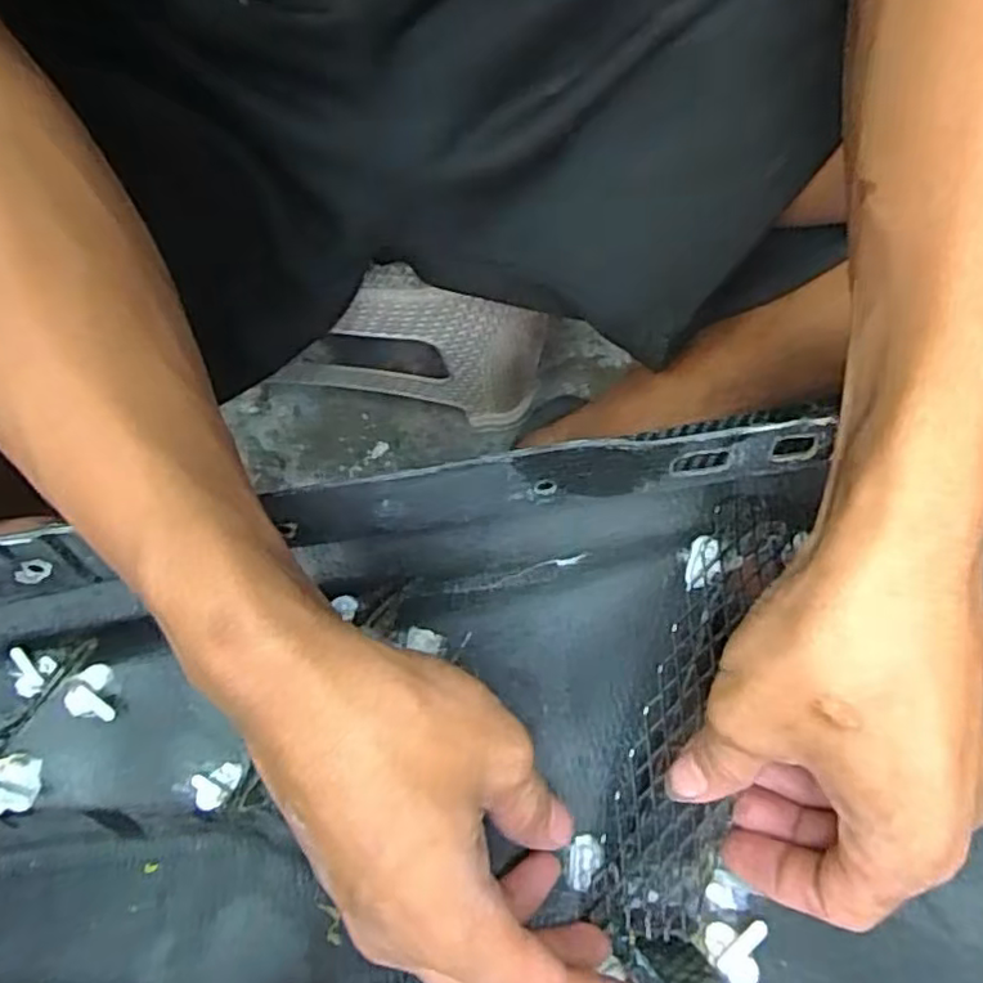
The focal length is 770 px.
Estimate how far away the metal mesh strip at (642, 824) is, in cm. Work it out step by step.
Opposite edges: (736, 503), (650, 942)
True size ≈ 17.3 cm
Apparent size = √((736 - 650)² + (942 - 503)²) = 447 px
Distance from the camera = focal length · true size / apparent size = 770 · 17.3 / 447 = 29.8 cm
